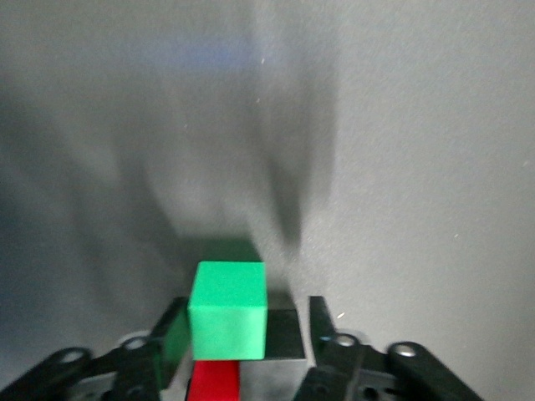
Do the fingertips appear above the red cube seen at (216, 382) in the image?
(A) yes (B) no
A
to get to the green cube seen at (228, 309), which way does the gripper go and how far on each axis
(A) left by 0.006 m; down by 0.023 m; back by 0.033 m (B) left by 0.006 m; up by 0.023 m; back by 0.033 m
B
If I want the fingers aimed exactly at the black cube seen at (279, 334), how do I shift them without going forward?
Right by 0.015 m; down by 0.001 m
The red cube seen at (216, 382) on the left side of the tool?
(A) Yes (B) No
A
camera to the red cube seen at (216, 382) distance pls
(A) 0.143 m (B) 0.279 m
A
